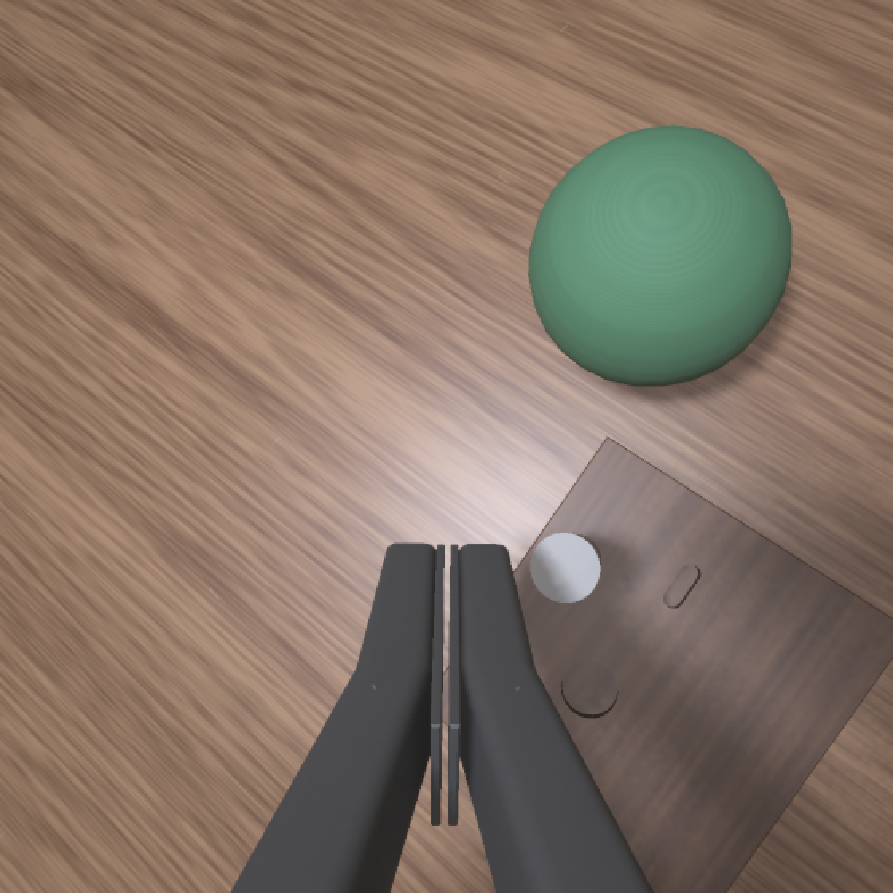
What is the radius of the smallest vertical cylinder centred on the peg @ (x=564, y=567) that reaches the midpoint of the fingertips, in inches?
0.8
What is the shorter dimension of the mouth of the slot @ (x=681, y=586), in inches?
0.2
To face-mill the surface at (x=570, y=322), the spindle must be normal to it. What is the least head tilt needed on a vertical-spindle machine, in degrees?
63
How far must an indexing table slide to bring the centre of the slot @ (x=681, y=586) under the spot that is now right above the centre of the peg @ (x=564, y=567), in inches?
1.2
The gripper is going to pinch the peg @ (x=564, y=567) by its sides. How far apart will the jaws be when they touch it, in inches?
0.6
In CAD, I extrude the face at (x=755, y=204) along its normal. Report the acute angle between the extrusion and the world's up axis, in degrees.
37
